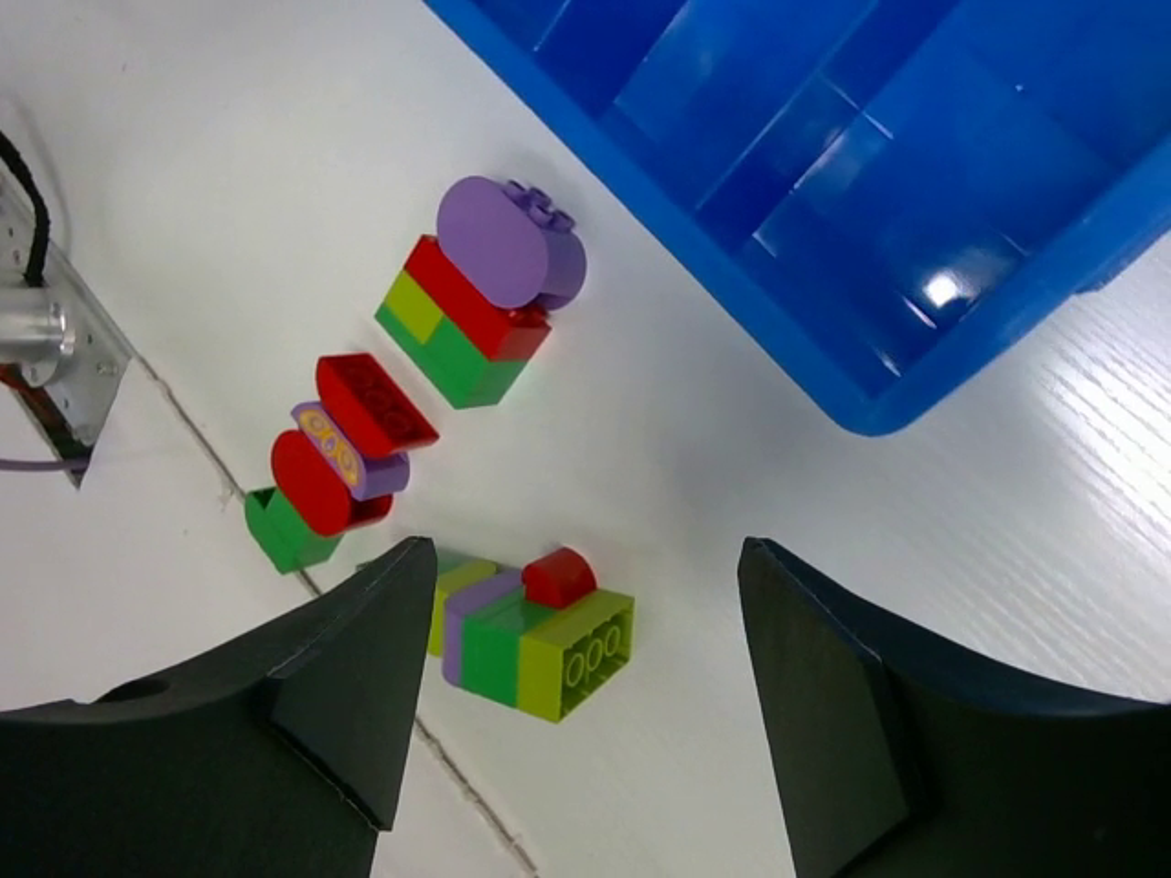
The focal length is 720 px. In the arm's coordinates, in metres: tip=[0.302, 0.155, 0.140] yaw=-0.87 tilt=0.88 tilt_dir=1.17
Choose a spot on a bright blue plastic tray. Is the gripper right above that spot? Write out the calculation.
Bright blue plastic tray: pixel (888, 178)
Where the gripper would land: (776, 466)
Offset right in the picture ≈ 0.039 m
Offset up in the picture ≈ 0.104 m
Picture right, in the arm's axes = (cos(yaw), sin(yaw)) = (cos(-0.87), sin(-0.87)) = (0.645, -0.764)
Picture up, in the arm's axes = (-sin(yaw), cos(yaw)) = (0.764, 0.645)
Move = offset right × picture right + offset up × picture up = 0.039 × (0.645, -0.764) + 0.104 × (0.764, 0.645) = (0.105, 0.037) m
Target = tip + move = (0.302, 0.155) + (0.105, 0.037) = (0.407, 0.192) m
Length of the move = √(0.105² + 0.037²) = 0.111 m
Lined up (within 0.02 m)? 0.111 ≥ 0.02, so no
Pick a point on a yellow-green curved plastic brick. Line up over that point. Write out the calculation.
Yellow-green curved plastic brick: pixel (575, 650)
Where the gripper would land: (776, 466)
Offset right in the picture ≈ -0.067 m
Offset up in the picture ≈ -0.072 m
Picture right, in the arm's axes = (cos(yaw), sin(yaw)) = (cos(-0.87), sin(-0.87)) = (0.645, -0.764)
Picture up, in the arm's axes = (-sin(yaw), cos(yaw)) = (0.764, 0.645)
Move = offset right × picture right + offset up × picture up = -0.067 × (0.645, -0.764) + (-0.072) × (0.764, 0.645) = (-0.098, 0.005) m
Target = tip + move = (0.302, 0.155) + (-0.098, 0.005) = (0.204, 0.160) m
Length of the move = √((-0.098)² + 0.005²) = 0.098 m
Lined up before the move (within 0.02 m)? 0.098 ≥ 0.02, so no
